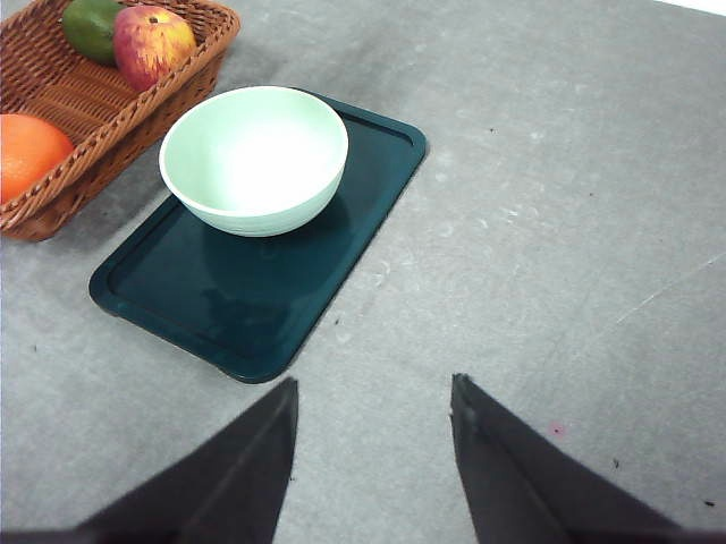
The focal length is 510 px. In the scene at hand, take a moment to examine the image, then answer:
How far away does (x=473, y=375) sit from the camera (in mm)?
340

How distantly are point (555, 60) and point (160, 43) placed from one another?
378 millimetres

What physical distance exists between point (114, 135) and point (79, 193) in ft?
0.19

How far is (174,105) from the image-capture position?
0.45 meters

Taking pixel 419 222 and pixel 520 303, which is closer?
pixel 520 303

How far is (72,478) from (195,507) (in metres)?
0.29

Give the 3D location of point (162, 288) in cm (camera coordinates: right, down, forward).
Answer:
(-15.2, 1.3, 37.2)

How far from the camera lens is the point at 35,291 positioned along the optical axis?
375 millimetres

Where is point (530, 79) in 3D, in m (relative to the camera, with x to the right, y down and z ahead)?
(0.156, -0.189, 0.512)

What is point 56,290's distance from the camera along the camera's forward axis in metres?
0.38

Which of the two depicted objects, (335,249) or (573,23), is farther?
(573,23)

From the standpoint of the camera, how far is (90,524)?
68mm

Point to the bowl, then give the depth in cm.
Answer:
(255,159), 42.0 cm

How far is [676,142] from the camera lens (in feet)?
1.51

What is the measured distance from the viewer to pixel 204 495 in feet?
0.24

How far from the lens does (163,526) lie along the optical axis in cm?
6.8

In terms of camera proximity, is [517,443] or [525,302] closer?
[517,443]

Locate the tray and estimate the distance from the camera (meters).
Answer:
[228,307], 0.363 meters

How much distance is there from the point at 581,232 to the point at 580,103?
15.9cm

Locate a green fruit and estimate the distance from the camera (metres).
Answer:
(90,25), 0.469 metres
